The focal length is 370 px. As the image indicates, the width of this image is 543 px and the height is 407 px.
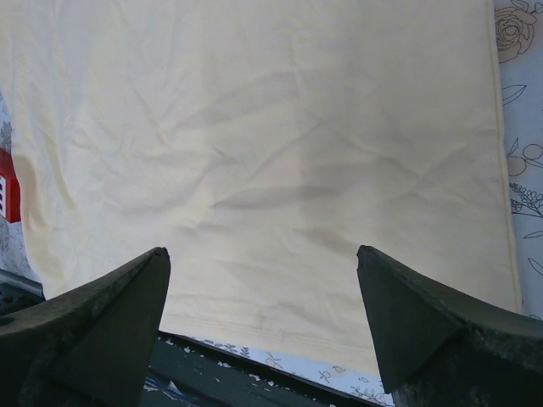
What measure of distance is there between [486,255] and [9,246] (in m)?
0.62

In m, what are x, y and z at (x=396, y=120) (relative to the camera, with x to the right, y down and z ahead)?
(0.074, -0.049, 0.220)

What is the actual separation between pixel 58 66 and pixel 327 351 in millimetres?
385

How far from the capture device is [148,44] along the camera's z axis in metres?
0.31

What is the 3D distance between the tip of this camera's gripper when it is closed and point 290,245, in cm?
12.7

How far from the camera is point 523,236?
198 millimetres

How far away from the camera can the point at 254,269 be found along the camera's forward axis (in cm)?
29.7

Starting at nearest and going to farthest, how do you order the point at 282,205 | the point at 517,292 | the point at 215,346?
the point at 517,292 → the point at 282,205 → the point at 215,346

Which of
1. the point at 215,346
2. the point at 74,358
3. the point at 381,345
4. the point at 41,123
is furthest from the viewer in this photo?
the point at 41,123

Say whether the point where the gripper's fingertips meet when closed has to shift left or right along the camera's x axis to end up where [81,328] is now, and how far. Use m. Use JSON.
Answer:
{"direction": "left", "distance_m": 0.038}

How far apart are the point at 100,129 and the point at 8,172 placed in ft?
0.59

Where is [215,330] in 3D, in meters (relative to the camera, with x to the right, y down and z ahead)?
(-0.051, 0.117, 0.335)

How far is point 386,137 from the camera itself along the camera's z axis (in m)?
0.23

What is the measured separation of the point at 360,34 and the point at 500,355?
206 mm

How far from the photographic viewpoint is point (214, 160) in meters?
0.30

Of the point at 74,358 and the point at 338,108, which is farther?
the point at 338,108

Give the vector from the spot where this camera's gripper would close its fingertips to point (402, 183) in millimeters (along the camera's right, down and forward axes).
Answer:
(83, -32, 75)

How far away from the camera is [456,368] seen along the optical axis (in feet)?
0.24

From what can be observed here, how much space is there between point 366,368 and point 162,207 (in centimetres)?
22.0

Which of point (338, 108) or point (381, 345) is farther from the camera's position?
point (338, 108)

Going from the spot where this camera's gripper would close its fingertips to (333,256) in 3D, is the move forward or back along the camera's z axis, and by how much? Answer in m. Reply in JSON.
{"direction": "forward", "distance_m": 0.109}

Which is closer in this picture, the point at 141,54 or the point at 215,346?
the point at 141,54

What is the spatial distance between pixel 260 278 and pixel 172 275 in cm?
10.3

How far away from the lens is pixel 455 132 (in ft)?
0.67

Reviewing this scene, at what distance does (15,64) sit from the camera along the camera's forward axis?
16.48 inches

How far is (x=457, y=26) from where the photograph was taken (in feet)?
0.64

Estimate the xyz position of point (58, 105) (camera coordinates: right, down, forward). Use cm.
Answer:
(-23.3, -10.7, 39.5)
